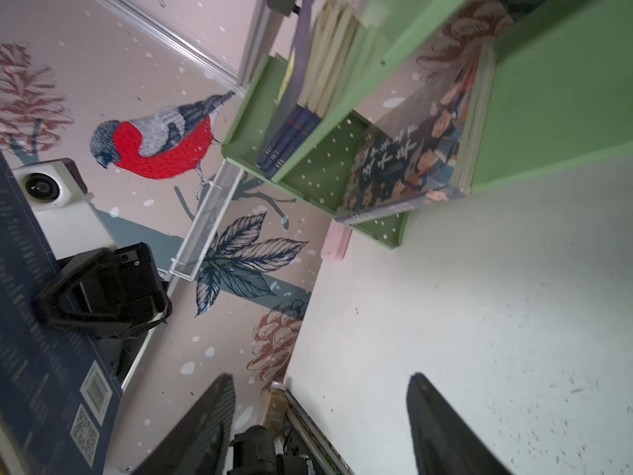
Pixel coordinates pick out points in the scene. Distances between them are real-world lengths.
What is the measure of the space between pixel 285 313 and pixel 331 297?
21.1 cm

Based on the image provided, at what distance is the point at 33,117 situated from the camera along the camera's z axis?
62.1cm

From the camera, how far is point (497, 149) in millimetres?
251

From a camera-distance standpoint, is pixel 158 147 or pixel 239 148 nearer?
pixel 239 148

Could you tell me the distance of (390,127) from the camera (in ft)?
1.34

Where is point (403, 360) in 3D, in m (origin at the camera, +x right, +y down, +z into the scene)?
(0.134, 0.176, 0.410)

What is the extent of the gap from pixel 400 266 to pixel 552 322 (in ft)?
0.81

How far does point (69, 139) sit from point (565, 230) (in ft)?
3.13

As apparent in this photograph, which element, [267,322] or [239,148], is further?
[267,322]

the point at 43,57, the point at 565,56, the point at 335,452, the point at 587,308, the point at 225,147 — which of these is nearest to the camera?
the point at 565,56

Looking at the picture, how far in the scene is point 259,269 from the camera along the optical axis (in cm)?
80.3

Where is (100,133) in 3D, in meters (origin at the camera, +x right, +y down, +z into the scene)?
(-0.535, -0.243, 0.671)

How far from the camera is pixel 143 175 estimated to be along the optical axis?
0.70m

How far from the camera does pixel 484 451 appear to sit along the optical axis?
0.06m

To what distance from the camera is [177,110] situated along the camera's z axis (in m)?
0.74

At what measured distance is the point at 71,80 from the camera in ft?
2.14

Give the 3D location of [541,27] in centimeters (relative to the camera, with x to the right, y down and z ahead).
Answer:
(22.3, -19.6, 25.8)

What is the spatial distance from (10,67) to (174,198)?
420 mm

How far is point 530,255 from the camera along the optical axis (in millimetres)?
308

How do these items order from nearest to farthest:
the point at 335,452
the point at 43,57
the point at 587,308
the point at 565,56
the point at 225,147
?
1. the point at 565,56
2. the point at 587,308
3. the point at 225,147
4. the point at 335,452
5. the point at 43,57

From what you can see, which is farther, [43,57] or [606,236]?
[43,57]

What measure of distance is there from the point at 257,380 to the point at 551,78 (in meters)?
0.83

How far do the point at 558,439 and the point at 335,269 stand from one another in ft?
1.70
